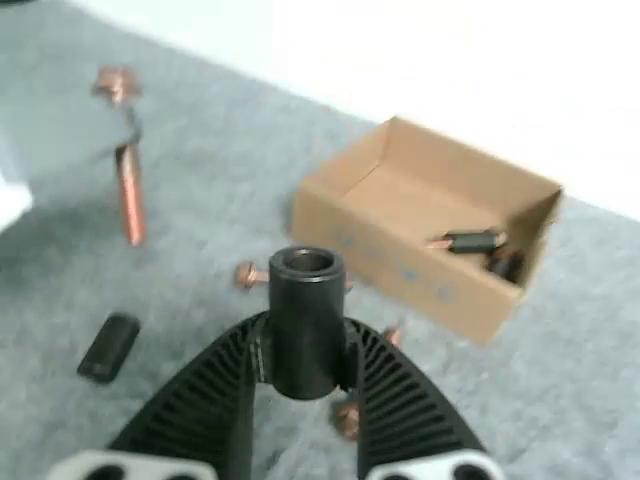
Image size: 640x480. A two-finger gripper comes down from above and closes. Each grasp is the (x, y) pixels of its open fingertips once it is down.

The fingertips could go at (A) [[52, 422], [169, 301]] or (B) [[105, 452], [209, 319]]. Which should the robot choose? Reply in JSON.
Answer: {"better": "A", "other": "misses"}

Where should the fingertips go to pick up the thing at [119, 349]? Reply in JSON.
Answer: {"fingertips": [[76, 345], [149, 355]]}

